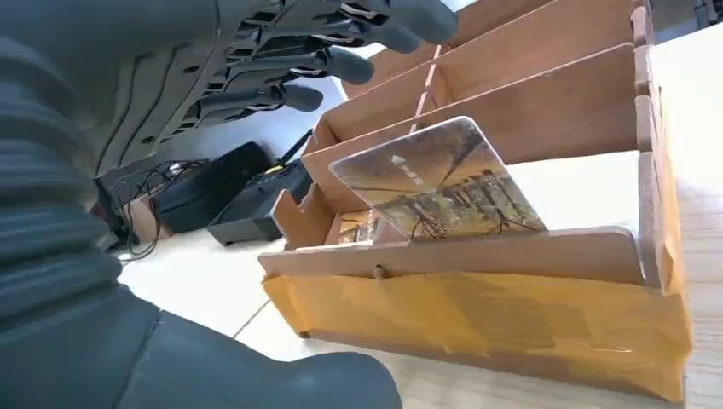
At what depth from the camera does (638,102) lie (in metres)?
0.117

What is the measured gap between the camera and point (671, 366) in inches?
4.36

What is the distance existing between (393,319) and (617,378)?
3.53 inches

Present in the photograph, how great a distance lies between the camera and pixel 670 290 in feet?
0.323

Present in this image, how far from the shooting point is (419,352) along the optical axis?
0.185 metres

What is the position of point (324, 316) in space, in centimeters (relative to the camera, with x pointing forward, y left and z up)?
(21.6, 2.1, -6.4)

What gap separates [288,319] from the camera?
23.5 centimetres

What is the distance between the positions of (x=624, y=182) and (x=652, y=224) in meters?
0.040

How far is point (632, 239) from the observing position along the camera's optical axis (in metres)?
0.098

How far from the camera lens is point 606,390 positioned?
132 millimetres

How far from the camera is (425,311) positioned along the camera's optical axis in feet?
0.530

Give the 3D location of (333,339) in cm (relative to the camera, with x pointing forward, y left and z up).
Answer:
(22.6, 1.6, -8.1)

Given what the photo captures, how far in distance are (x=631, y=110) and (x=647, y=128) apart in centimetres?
4.2

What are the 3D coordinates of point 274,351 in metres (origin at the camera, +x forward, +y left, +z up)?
(0.252, 0.059, -0.099)

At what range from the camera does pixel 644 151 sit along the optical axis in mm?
107

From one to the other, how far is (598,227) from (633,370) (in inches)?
2.18
